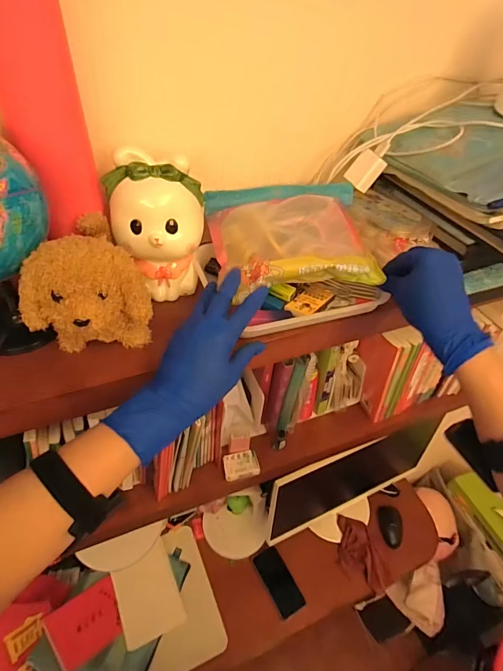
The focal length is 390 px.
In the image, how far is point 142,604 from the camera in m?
0.94

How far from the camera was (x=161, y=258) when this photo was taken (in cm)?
45.3

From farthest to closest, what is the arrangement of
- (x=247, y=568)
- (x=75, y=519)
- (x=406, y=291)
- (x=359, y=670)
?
(x=359, y=670)
(x=247, y=568)
(x=406, y=291)
(x=75, y=519)

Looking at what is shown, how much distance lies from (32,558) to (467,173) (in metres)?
0.57

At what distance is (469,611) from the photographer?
136.0 centimetres

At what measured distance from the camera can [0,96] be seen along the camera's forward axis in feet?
1.18

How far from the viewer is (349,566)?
103.2 cm

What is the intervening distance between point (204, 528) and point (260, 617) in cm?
25.1

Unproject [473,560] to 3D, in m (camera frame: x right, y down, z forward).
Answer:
(0.693, 0.702, 1.224)

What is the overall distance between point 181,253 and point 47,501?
0.919 feet

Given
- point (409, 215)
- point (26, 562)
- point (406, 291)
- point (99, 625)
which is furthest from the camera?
point (99, 625)

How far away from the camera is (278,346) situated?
1.582ft

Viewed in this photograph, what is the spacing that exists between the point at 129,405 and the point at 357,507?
3.196 ft

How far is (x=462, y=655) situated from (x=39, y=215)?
181.2 cm

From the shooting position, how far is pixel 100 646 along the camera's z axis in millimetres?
866

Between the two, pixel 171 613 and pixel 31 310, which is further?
pixel 171 613

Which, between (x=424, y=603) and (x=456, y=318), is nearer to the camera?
(x=456, y=318)

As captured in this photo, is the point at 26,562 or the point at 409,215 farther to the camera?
the point at 409,215

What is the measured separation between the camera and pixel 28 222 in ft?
1.12

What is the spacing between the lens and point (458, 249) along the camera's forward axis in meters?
0.52

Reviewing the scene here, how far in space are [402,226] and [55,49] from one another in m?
0.43

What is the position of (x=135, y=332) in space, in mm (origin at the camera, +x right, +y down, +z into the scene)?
(-126, -3, 427)

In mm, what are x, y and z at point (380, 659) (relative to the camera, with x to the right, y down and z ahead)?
(486, 1224, 1484)
